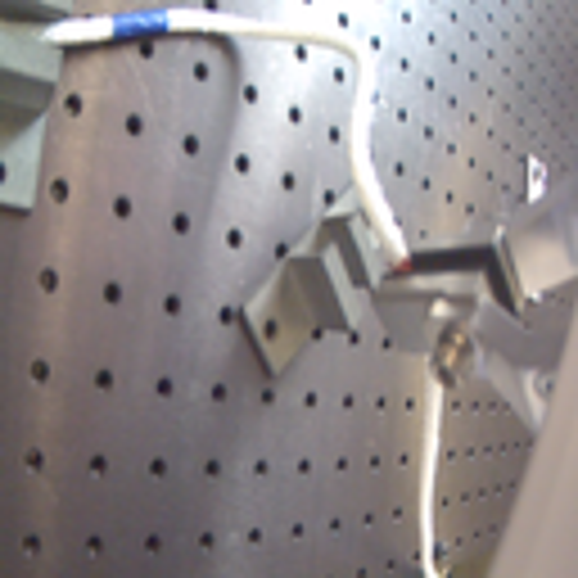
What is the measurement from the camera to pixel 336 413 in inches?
9.26

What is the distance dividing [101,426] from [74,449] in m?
0.012

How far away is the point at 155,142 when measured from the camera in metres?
0.177

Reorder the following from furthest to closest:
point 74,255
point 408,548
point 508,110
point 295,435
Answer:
point 508,110 > point 408,548 > point 295,435 > point 74,255

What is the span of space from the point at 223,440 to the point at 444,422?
0.524ft

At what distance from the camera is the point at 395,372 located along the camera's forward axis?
0.857ft

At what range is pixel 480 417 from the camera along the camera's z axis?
0.319m

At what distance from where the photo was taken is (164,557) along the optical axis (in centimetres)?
18.1

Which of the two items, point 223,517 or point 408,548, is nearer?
point 223,517

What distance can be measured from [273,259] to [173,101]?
68mm

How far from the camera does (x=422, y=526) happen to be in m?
0.263

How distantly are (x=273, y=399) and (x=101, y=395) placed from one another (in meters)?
0.079

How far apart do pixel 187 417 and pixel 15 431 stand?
0.226 ft

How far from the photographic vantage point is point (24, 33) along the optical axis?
0.140 meters

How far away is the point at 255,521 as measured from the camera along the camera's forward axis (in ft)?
0.680

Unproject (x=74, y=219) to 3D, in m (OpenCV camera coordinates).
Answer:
(-0.079, -0.020, 0.159)

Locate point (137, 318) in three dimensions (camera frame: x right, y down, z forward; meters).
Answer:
(-0.059, 0.007, 0.175)

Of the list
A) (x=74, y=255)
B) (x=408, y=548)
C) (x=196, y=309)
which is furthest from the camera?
(x=408, y=548)

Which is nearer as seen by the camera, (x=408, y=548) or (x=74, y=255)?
(x=74, y=255)

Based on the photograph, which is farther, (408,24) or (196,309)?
(408,24)

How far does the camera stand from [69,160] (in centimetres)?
15.7

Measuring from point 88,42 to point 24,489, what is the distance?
12.7cm

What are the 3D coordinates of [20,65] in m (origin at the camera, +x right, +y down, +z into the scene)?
(-0.084, -0.053, 0.124)
